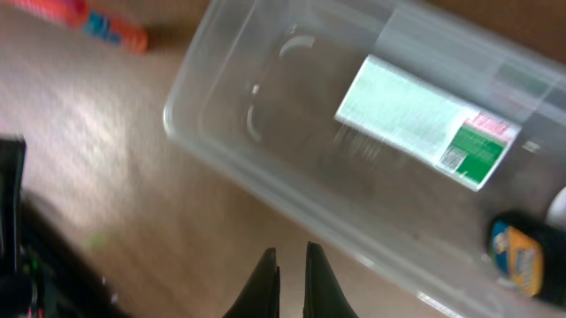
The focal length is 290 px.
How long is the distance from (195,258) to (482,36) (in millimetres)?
328

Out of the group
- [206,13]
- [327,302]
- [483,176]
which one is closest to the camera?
[327,302]

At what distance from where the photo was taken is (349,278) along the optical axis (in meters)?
0.263

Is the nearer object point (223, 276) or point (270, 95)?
point (270, 95)

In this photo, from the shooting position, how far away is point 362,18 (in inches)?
9.71

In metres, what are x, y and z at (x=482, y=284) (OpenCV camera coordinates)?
(0.170, 0.107, 0.239)

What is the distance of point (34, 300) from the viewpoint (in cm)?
30.6

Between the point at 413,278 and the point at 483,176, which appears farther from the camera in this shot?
the point at 413,278

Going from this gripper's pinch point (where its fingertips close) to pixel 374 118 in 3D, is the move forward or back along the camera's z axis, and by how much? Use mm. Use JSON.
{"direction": "forward", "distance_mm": 125}

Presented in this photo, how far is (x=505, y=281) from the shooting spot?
23.5cm

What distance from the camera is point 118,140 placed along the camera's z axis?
0.306 meters

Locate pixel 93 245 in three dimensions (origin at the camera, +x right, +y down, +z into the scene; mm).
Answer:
(-212, 99, 322)

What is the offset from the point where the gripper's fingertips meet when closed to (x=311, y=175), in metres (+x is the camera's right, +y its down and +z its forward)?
(0.029, -0.019, 0.169)

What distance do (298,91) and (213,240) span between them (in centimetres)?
16.9

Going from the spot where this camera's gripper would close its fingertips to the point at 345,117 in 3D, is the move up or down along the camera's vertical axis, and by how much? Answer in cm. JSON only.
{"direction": "up", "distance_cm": 6.7}

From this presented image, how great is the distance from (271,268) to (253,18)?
25.0 centimetres

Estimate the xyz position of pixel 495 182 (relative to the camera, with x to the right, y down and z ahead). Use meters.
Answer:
(0.176, 0.020, 0.232)

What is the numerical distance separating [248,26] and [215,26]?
3.3 cm

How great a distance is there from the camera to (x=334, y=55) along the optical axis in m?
0.253

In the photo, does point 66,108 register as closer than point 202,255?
No

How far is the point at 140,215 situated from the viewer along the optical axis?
30.6cm

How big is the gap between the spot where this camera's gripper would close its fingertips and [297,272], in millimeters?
194

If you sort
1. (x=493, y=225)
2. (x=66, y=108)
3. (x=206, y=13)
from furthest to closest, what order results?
(x=66, y=108) > (x=206, y=13) > (x=493, y=225)

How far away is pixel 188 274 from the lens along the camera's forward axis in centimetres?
29.8

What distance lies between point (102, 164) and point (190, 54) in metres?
0.156

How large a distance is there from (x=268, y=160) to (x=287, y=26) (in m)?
0.124

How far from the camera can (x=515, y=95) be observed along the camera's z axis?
22.4cm
